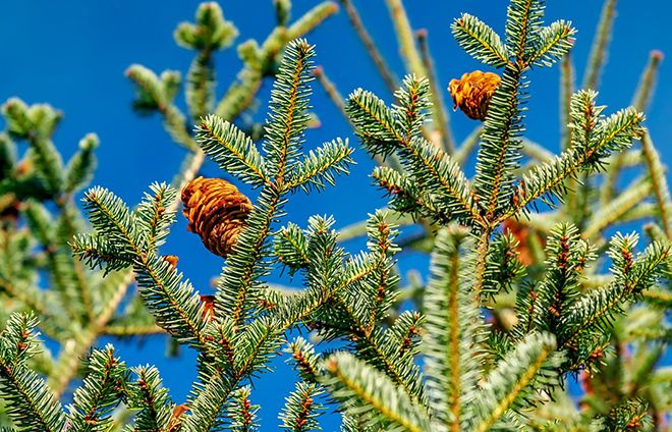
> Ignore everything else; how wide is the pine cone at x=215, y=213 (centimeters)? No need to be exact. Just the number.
4
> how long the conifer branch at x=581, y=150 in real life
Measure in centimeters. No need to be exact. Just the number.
10
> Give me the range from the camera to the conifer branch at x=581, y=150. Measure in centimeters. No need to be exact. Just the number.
67
